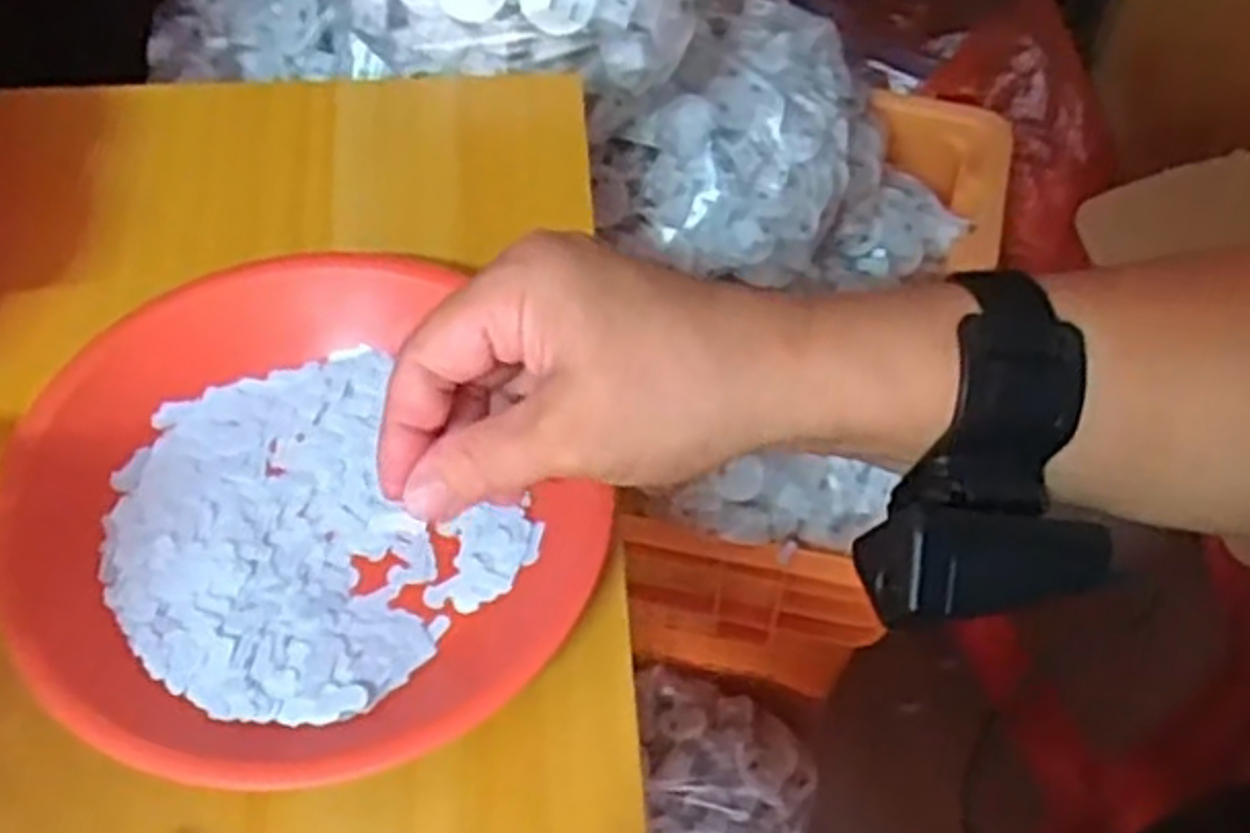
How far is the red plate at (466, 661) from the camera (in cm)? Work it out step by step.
Opposite edges: (0, 522), (615, 522)
Actual size ≈ 20.9 cm
Apparent size = 615 - 0 = 615 px
Focal length ≈ 1170 px
Depth = focal length * actual size / apparent size = 1170 * 20.9 / 615 = 39.8 cm
